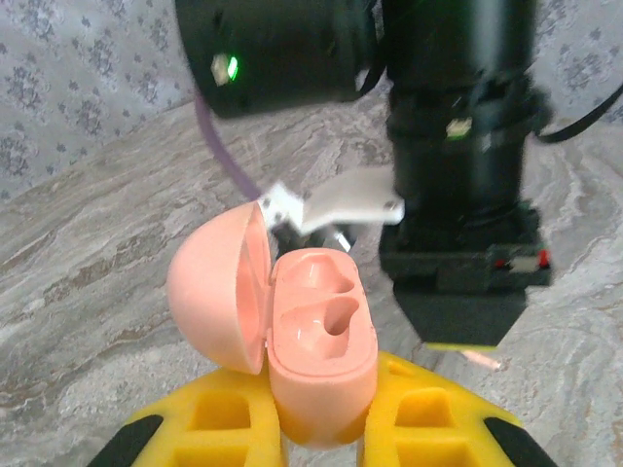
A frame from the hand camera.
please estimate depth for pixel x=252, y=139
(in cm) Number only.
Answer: 51.9
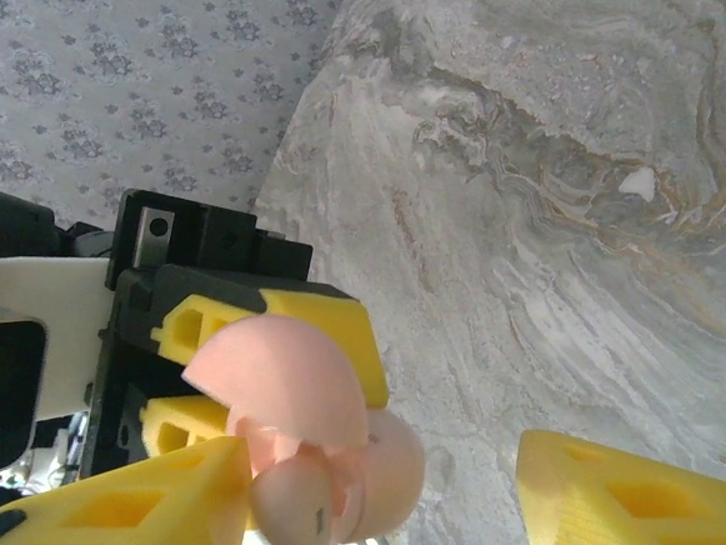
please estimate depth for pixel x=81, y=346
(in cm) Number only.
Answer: 16.1
